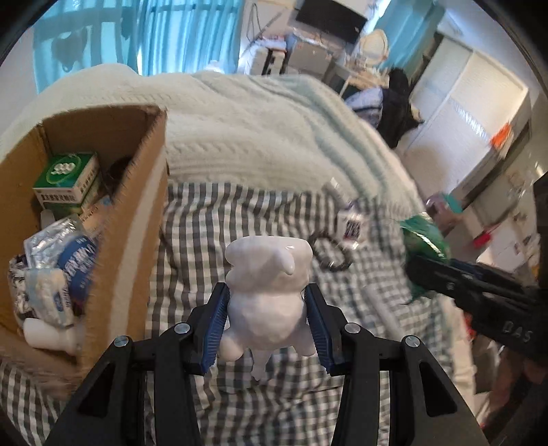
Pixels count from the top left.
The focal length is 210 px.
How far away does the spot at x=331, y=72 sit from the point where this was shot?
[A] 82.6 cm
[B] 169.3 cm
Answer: B
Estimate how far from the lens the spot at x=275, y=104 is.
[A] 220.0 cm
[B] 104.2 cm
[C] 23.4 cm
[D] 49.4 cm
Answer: D
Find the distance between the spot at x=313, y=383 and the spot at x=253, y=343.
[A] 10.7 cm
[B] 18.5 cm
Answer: B
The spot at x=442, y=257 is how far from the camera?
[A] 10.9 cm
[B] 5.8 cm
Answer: A
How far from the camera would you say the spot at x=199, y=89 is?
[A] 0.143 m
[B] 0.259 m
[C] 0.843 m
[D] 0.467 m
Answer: D
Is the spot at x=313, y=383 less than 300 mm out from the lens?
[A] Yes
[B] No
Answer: A
